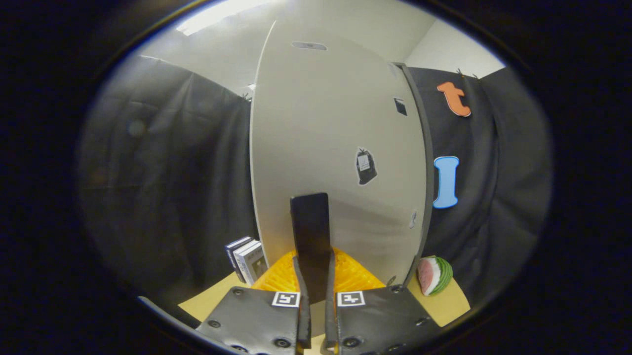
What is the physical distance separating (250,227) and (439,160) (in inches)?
46.34

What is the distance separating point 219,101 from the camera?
2.397 feet

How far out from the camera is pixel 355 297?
0.203 feet

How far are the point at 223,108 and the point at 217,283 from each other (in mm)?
1151

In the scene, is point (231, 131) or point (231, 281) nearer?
point (231, 281)

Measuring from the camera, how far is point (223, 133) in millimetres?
799

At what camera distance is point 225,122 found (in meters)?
0.81

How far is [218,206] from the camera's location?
76.3cm

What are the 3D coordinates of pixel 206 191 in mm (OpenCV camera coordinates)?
(-600, 46, 699)

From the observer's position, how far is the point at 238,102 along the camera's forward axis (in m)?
0.89

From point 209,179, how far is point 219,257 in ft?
1.65

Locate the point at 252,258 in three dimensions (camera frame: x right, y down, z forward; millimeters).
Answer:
(-285, 361, 571)

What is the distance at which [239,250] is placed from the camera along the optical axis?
0.55 meters

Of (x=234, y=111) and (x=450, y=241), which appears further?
(x=234, y=111)

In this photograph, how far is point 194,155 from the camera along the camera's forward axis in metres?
0.62

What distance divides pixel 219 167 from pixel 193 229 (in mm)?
421

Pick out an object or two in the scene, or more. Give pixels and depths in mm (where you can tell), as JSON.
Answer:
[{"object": "black upright handle", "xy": [310, 222]}, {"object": "tall white shoe cabinet door", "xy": [335, 128]}, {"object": "toy watermelon slice", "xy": [434, 275], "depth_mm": 438}, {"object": "tan tabletop", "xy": [207, 301]}]
